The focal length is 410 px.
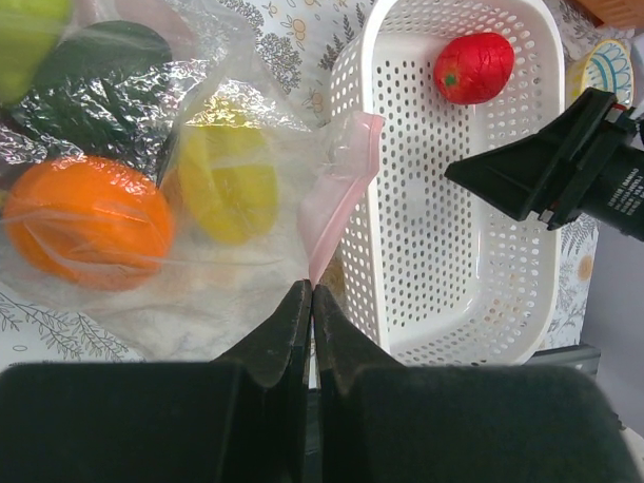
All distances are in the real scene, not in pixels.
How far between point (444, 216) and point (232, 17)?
0.28 metres

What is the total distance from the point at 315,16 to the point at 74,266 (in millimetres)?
274

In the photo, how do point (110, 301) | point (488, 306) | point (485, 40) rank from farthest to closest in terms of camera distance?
point (488, 306) → point (485, 40) → point (110, 301)

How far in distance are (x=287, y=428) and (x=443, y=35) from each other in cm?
43.4

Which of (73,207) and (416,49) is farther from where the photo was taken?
(416,49)

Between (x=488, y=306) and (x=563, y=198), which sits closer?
(x=563, y=198)

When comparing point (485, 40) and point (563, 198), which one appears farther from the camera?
point (485, 40)

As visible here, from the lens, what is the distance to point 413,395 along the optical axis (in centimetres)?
3.2

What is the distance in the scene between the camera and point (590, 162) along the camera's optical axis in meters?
0.28

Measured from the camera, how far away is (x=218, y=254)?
33.3 cm

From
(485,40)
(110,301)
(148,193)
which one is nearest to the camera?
(148,193)

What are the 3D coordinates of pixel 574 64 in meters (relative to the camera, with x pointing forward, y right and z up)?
(0.487, 0.298, 0.208)

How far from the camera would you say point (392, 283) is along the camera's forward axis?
427 mm

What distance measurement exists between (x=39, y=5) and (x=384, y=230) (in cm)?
31.2

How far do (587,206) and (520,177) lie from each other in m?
0.05

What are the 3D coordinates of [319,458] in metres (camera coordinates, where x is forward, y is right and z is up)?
(0.063, 0.000, -0.033)

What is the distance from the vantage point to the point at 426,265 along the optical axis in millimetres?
449

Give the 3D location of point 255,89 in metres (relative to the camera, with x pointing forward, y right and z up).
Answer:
(0.326, -0.053, 0.121)

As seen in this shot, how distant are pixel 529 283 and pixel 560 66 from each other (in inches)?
8.68

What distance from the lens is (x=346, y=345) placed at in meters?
0.09

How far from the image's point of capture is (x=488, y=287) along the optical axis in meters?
0.49

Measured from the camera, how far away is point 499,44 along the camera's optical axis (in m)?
0.37

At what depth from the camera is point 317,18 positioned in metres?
0.35
